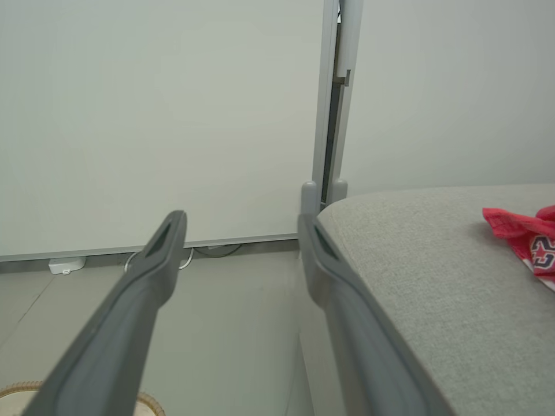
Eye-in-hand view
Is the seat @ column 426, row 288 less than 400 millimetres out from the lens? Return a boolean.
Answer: true
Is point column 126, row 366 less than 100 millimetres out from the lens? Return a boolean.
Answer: true
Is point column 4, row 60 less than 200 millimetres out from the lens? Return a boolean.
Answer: false
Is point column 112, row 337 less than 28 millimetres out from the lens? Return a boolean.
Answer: false
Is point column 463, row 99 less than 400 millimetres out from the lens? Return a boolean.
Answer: false
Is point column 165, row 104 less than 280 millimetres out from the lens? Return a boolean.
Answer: false
